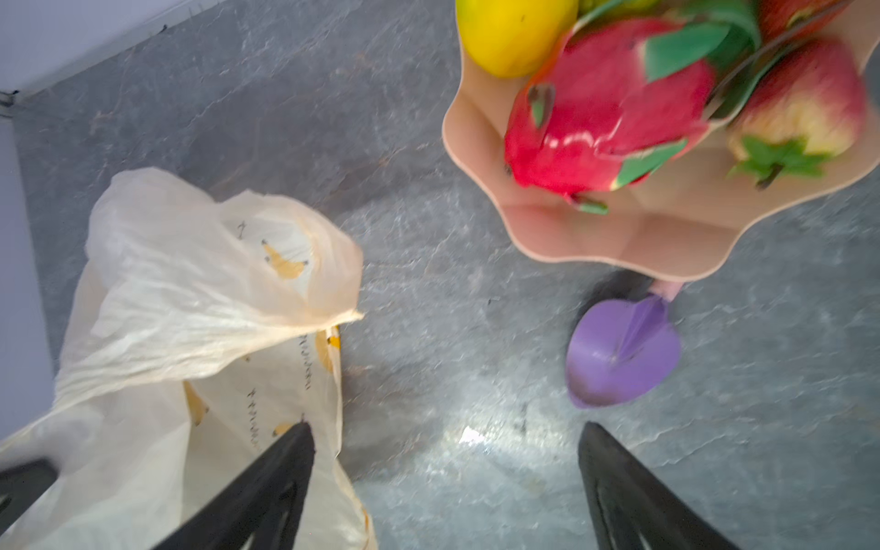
(1) How long is a straight line from the fingertips to the yellow citrus at (514, 33)? Roughly is fine.
Solution: About 8 inches.
(2) How long is a straight line from the fingertips to the pink wavy-edged dish at (596, 238)? Roughly is fine.
Solution: About 7 inches.
(3) How long is a straight line from the fingertips to the green stem at (777, 160)? Roughly is fine.
Solution: About 9 inches.
(4) How long is a straight line from the fingertips to the red dragon fruit at (604, 129)? Roughly is fine.
Solution: About 7 inches.
